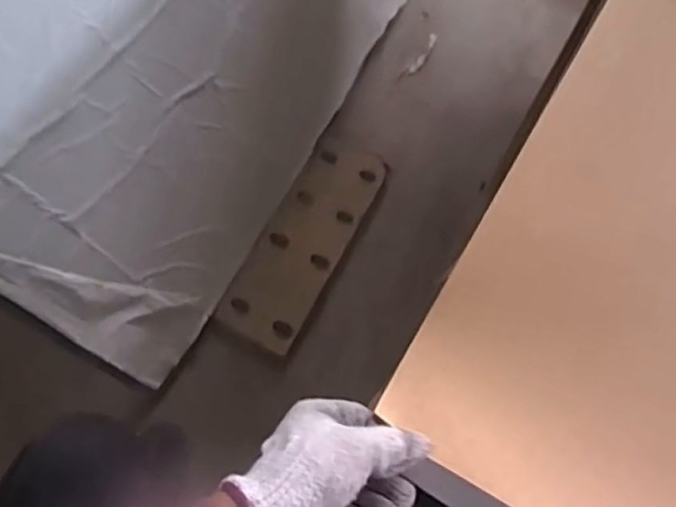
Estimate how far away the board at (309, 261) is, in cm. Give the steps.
Edge pixels: (364, 150), (247, 343)
Actual size ≈ 35.9 cm
Size in pixels = √((364 − 247)² + (343 − 150)²) = 226 px
Focal length ≈ 630 px
Depth = focal length × actual size ÷ size in pixels = 630 × 35.9 ÷ 226 = 100.1 cm
